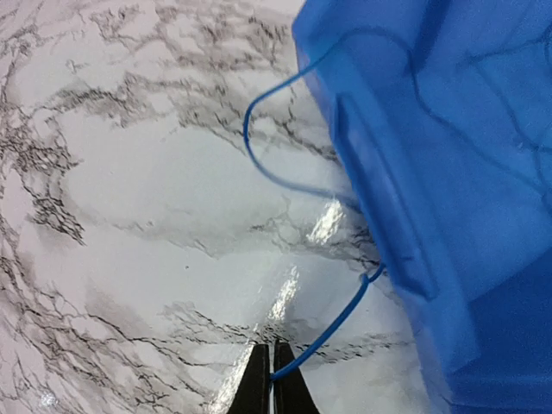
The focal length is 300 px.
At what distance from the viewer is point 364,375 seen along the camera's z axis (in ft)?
0.425

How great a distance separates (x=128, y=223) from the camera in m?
0.164

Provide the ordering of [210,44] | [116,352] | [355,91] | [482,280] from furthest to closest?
[210,44] > [116,352] > [482,280] > [355,91]

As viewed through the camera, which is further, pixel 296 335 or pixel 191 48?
pixel 191 48

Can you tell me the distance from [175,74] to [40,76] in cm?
16.6

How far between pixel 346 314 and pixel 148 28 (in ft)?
0.784

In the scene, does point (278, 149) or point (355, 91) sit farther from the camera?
point (278, 149)

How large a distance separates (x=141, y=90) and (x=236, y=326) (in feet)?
0.530

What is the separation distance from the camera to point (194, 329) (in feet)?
0.482

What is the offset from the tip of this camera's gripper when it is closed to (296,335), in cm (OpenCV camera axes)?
(1.2, 1.3, 4.5)

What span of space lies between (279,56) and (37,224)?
210mm

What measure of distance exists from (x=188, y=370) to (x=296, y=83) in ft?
0.571

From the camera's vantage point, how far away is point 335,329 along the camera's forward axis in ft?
0.448

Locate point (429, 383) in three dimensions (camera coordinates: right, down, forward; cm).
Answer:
(6.6, 7.3, 9.4)

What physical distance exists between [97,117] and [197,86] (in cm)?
8.0

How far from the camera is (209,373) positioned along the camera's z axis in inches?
5.57

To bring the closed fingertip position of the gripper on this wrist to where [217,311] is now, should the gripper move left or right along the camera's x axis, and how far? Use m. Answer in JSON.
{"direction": "left", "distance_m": 0.028}

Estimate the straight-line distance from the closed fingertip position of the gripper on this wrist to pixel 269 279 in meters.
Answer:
0.054

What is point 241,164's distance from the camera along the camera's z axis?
15.9cm

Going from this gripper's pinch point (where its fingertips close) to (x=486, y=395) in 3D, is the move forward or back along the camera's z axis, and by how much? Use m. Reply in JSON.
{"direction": "back", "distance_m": 0.035}

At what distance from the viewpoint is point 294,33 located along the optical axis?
10.6cm

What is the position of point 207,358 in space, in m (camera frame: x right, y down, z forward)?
(-0.033, 0.082, 0.143)

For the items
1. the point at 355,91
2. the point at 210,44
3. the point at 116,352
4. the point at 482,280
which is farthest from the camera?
the point at 210,44

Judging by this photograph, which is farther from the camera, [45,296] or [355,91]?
[45,296]

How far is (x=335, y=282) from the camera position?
14.1cm

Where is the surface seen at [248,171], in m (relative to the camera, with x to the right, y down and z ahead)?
(-0.011, -0.018, 0.157)

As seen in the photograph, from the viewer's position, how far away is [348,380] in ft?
0.428
